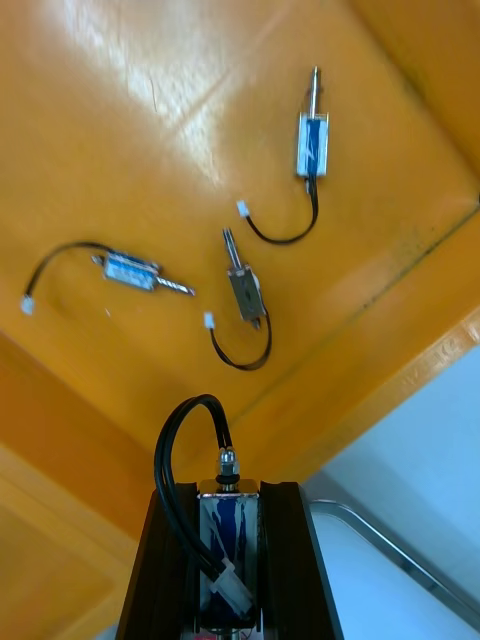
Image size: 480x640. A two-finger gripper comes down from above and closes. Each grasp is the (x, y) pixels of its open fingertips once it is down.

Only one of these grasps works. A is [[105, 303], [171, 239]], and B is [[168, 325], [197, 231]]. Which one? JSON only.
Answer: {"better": "A", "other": "slips"}

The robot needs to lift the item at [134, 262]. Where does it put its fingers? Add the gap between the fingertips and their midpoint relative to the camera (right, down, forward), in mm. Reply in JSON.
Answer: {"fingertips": [[146, 301], [161, 245]], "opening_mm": 35, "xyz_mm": [-45, -21, 232]}

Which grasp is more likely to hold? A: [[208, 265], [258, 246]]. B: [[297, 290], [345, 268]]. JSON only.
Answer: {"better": "A", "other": "misses"}

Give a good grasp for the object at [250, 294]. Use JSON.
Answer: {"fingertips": [[211, 280], [271, 261]]}

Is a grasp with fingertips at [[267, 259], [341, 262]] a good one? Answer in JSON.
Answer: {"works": false, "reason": "misses"}

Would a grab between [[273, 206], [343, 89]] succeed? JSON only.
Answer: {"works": true}

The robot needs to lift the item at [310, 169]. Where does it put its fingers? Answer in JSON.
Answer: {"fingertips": [[273, 179], [339, 180]]}

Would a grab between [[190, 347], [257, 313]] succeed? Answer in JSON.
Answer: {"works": false, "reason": "blocked"}

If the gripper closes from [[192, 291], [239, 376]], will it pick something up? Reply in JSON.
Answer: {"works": true}

